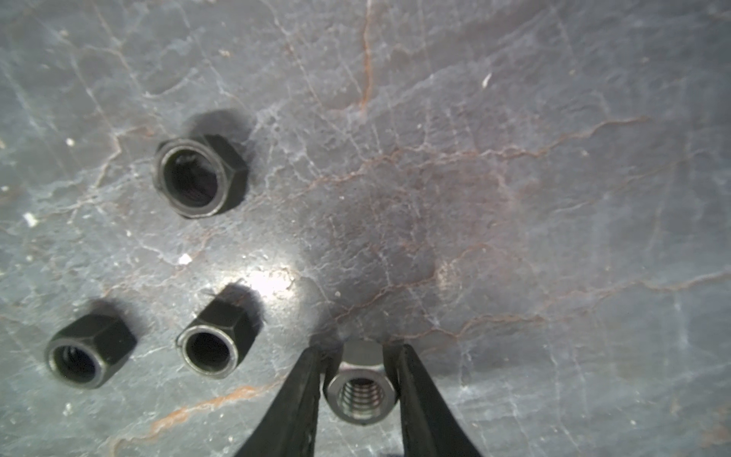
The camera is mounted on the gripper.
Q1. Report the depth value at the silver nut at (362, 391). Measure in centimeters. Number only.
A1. 9.5

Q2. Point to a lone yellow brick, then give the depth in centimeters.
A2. no lone yellow brick in this image

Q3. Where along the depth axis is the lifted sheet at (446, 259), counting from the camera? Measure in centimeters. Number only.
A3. not in the image

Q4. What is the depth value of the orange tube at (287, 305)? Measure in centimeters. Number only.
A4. orange tube not visible

